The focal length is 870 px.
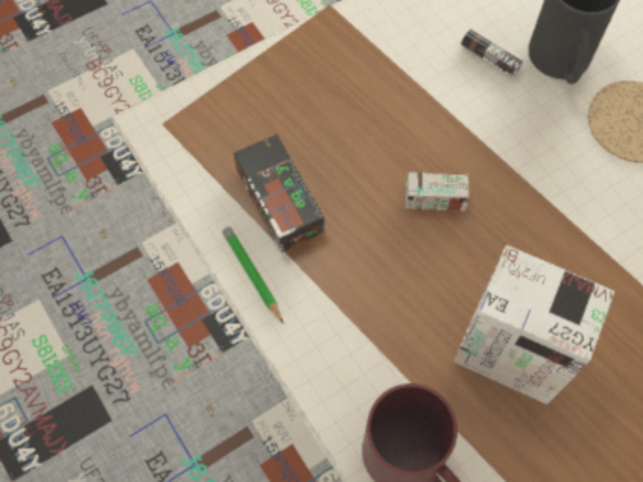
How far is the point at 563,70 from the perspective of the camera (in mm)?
947

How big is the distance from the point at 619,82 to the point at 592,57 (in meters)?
0.05

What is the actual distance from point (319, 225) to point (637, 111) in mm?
378

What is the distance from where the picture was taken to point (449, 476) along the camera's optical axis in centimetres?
70.4

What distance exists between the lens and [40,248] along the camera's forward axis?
162.8cm

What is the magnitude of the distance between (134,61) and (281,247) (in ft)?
3.47

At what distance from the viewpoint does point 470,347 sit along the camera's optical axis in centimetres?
77.6

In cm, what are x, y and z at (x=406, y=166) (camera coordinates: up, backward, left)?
(7.9, -91.8, -9.0)

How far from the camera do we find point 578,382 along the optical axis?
2.700ft

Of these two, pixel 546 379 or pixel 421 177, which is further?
pixel 421 177

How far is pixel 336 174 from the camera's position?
91.4 centimetres

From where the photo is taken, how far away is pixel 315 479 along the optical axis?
4.784 ft

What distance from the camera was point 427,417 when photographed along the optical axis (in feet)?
2.59

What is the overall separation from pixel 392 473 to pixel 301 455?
79.2 cm

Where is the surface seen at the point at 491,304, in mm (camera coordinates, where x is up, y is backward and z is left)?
(-51, -698, -137)
